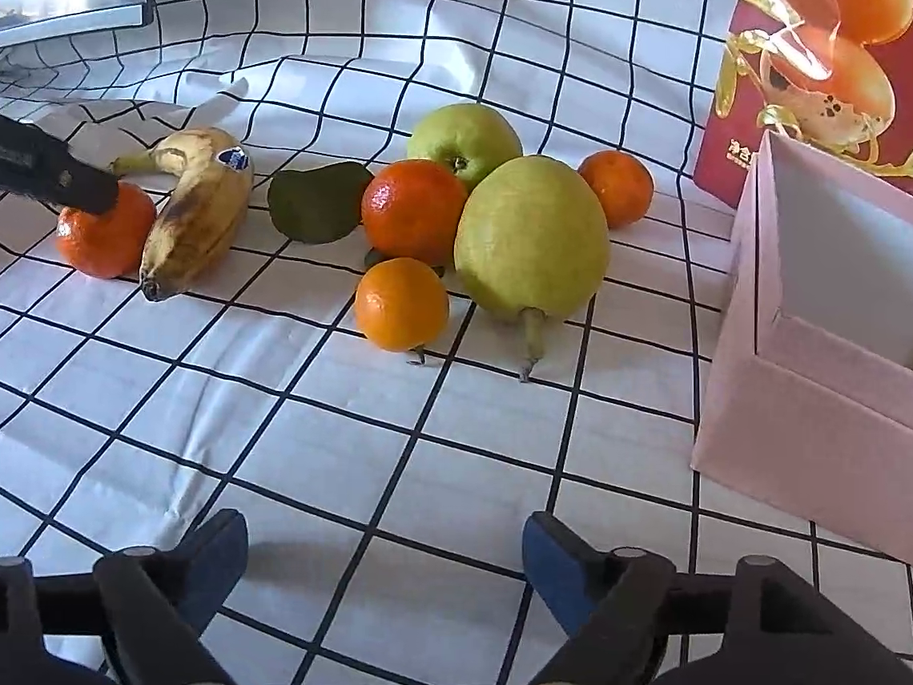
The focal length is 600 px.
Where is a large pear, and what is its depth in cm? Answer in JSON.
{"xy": [532, 239], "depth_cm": 20.0}
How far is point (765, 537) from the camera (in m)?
0.16
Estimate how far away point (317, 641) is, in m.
0.14
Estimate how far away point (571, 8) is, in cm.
35.0
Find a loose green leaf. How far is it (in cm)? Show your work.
Pixel: (318, 203)
Edge pixels: (317, 167), (327, 243)
Size in the image = sqrt((327 - 317)**2 + (243 - 167)**2) = 77 px
True size ~ 3.6 cm
Depth = focal length * true size / size in the image = 600 * 3.6 / 77 = 28.1 cm
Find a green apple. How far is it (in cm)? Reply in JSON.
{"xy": [464, 143], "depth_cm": 25.6}
